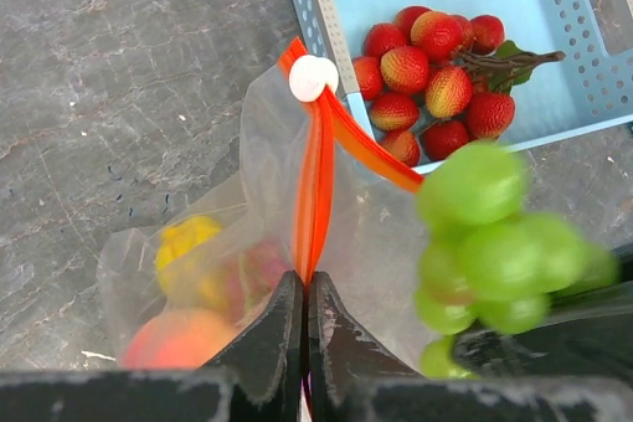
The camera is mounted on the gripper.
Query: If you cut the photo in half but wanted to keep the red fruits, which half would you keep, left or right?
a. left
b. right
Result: b.
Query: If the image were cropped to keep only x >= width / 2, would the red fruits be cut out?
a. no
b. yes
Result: a.
